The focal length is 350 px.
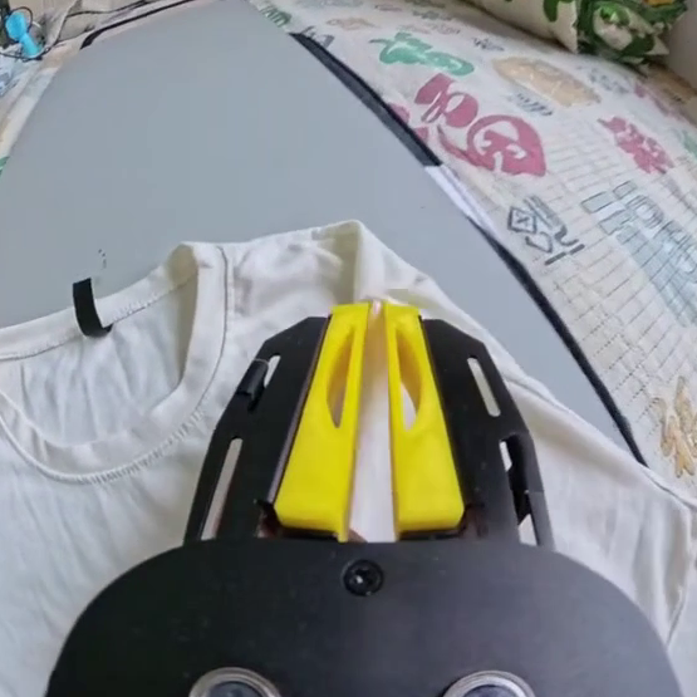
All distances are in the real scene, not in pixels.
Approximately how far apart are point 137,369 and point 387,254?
27.0 cm

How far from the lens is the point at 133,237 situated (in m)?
0.38

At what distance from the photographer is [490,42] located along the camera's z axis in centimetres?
73.6

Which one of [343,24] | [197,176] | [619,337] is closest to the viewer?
[619,337]

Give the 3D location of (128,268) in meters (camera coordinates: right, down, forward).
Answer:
(-0.257, -0.085, 0.358)

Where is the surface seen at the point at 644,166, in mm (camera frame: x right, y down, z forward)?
(631, -367, 512)

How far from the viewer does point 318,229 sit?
1.177ft

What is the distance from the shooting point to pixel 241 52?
0.60m

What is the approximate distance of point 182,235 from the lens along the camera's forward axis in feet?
1.24

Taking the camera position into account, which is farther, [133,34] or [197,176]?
[133,34]

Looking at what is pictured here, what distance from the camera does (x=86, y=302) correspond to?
29.3 cm

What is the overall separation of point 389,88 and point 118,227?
0.53 m

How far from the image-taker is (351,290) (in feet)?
1.08

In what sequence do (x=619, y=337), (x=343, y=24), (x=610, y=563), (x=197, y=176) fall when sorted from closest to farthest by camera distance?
(x=610, y=563) < (x=619, y=337) < (x=197, y=176) < (x=343, y=24)

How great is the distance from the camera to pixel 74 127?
0.51 m

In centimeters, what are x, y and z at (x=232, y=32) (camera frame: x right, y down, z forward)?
(-33.4, -83.4, 67.4)

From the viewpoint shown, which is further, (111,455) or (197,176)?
(197,176)

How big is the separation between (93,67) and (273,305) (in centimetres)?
106.3

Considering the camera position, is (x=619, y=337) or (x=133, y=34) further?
(x=133, y=34)

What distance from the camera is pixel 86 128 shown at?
19.61 inches

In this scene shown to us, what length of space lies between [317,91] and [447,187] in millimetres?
319

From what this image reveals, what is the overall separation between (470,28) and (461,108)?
2.161 feet

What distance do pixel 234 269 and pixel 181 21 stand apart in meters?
1.17
